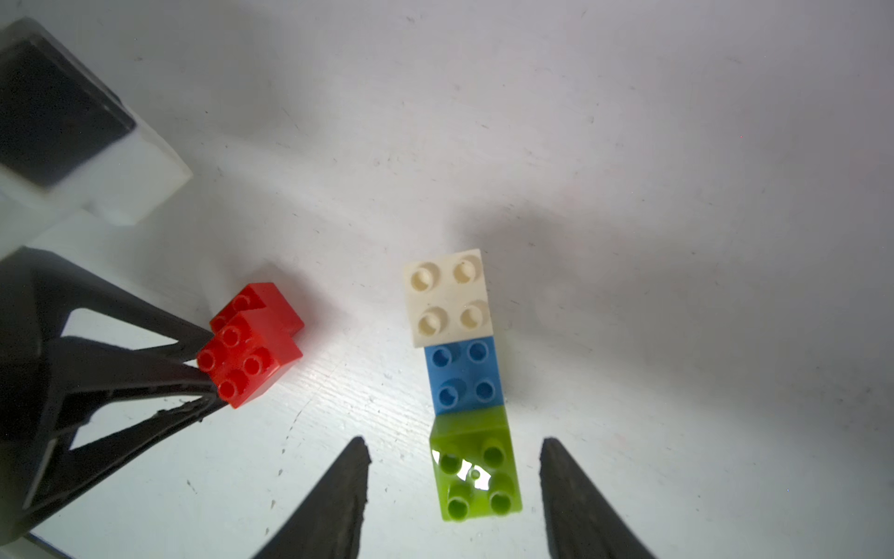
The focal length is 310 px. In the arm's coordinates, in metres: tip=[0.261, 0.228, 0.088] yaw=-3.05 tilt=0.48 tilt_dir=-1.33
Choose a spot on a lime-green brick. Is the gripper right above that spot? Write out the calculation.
Lime-green brick: at (473, 459)
Going straight down, the gripper lands at: (454, 412)
Offset right in the picture ≈ 0.008 m
Offset up in the picture ≈ -0.012 m
Picture right, in the arm's axes = (cos(yaw), sin(yaw)) = (cos(-3.05), sin(-3.05)) = (-0.996, -0.091)
Picture up, in the arm's axes = (-sin(yaw), cos(yaw)) = (0.091, -0.996)
Move = offset right · picture right + offset up · picture up = 0.008 · (-0.996, -0.091) + (-0.012) · (0.091, -0.996) = (-0.009, 0.011) m
Target = tip + move = (0.261, 0.228) + (-0.009, 0.011) = (0.252, 0.239) m
Length of the move = √((-0.009)² + 0.011²) = 0.014 m
Lined up (within 0.02 m)? 0.014 < 0.02, so yes
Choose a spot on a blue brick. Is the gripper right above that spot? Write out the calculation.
Blue brick: at (463, 371)
Going straight down, the gripper lands at: (454, 412)
Offset right in the picture ≈ 0.004 m
Offset up in the picture ≈ 0.013 m
Picture right, in the arm's axes = (cos(yaw), sin(yaw)) = (cos(-3.05), sin(-3.05)) = (-0.996, -0.091)
Picture up, in the arm's axes = (-sin(yaw), cos(yaw)) = (0.091, -0.996)
Move = offset right · picture right + offset up · picture up = 0.004 · (-0.996, -0.091) + 0.013 · (0.091, -0.996) = (-0.003, -0.013) m
Target = tip + move = (0.261, 0.228) + (-0.003, -0.013) = (0.258, 0.215) m
Length of the move = √((-0.003)² + (-0.013)²) = 0.013 m
Lined up (within 0.02 m)? 0.013 < 0.02, so yes
